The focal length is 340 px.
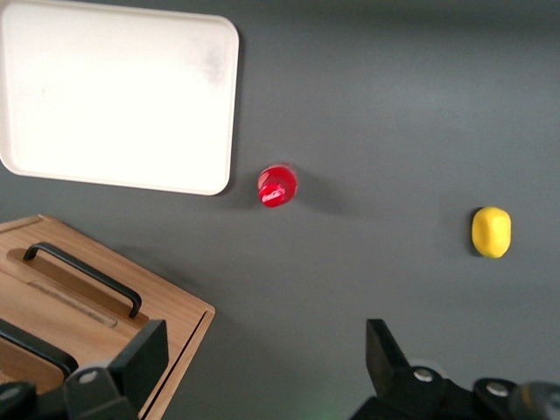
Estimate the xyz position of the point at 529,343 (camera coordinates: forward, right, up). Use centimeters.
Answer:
(59.5, 43.8, -23.8)

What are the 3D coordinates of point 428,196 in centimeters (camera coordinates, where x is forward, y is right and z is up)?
(54.8, 23.5, 2.3)

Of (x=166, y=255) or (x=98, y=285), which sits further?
(x=166, y=255)

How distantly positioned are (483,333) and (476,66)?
1.483 ft

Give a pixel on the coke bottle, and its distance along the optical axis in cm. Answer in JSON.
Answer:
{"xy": [277, 185], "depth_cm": 37.0}

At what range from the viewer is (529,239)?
1.826ft

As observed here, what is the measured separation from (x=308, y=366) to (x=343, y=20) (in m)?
0.584

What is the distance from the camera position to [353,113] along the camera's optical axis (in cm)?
52.5

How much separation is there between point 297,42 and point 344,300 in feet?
1.407

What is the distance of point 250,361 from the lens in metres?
0.621

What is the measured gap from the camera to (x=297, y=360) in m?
0.617

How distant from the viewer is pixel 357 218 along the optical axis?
22.00 inches

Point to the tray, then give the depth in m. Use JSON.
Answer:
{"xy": [115, 96], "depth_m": 0.532}

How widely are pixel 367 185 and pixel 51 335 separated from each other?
18.45 inches

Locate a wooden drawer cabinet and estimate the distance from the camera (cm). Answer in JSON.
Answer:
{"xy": [79, 306], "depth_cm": 43.1}

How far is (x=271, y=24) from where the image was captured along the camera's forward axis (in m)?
0.503

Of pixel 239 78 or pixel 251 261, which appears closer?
pixel 239 78

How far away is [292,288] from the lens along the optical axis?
58.8 cm

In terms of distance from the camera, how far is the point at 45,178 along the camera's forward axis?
565 mm

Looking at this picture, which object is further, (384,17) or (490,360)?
(490,360)
